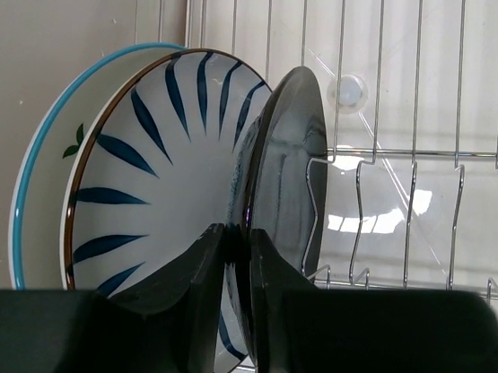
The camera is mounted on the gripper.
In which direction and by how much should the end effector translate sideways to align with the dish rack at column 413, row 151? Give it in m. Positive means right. 0.144
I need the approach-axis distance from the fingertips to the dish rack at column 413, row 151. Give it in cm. 13.9
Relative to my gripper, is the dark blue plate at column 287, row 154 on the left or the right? right
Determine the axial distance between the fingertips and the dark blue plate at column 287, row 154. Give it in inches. 2.3
